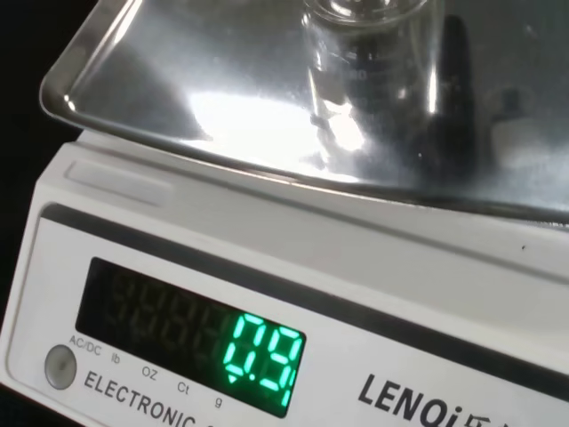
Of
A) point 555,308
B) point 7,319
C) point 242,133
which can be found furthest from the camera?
point 7,319

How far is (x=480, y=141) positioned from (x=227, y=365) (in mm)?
96

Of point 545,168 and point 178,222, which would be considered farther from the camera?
point 178,222

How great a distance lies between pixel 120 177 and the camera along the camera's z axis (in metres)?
0.182

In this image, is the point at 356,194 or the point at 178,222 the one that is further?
the point at 178,222

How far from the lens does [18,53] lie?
0.311 metres

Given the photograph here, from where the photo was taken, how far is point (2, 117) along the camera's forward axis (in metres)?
0.287

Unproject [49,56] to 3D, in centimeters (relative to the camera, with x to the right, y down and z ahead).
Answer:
(-13.2, -8.8, 30.4)

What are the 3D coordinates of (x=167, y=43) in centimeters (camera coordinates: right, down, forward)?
(-4.0, -5.8, 18.5)

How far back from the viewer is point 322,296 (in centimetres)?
15.2

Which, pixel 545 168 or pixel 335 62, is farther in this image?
pixel 335 62

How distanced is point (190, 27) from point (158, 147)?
0.163 ft

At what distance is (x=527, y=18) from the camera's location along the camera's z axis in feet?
0.532

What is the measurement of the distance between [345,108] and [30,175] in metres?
0.175

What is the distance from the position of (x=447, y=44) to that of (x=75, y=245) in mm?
134

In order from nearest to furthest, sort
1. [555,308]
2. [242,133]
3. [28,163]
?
[555,308], [242,133], [28,163]

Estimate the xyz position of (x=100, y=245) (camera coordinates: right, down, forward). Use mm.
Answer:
(-60, 10, 177)

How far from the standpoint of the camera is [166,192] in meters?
0.175

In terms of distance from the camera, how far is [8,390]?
0.203m

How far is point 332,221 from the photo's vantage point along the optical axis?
0.160 meters

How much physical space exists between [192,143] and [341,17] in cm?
6.4

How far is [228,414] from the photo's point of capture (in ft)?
0.525
